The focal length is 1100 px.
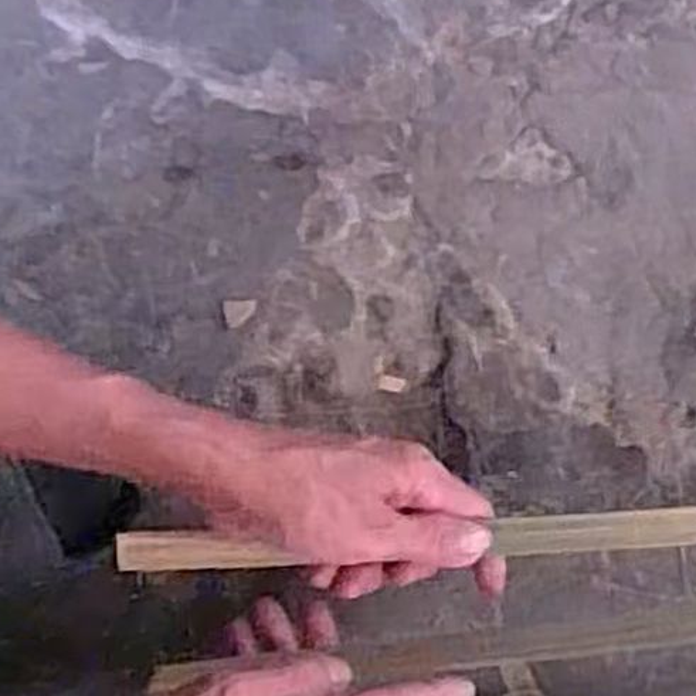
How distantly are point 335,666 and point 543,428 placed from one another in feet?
0.536

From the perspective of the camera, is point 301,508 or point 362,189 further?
point 362,189

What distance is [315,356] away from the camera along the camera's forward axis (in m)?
0.585

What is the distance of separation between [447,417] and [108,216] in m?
0.215

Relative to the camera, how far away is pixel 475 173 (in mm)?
602

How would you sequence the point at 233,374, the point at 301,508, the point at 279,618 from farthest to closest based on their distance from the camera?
the point at 233,374 → the point at 279,618 → the point at 301,508

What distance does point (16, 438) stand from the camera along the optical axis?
45.2cm

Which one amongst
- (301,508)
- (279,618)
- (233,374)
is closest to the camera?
(301,508)

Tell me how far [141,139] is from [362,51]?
5.21 inches

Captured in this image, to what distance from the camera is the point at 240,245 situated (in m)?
0.598

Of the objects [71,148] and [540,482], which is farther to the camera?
[71,148]

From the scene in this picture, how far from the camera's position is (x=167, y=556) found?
1.672 ft

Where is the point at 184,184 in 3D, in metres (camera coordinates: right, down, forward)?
(-0.088, -0.089, 0.609)

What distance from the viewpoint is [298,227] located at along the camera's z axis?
59.6cm

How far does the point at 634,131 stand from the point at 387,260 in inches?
6.17

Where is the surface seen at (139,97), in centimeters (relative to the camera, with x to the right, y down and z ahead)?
(-11.4, -13.9, 62.1)

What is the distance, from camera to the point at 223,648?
0.520 metres

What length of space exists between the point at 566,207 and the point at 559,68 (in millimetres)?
82

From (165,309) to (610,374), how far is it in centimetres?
23.9

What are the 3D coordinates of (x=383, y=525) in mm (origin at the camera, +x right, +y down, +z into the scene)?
(16, 76, 475)

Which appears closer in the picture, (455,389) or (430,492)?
(430,492)

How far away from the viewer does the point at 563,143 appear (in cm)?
60.1

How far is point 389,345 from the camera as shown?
0.586m
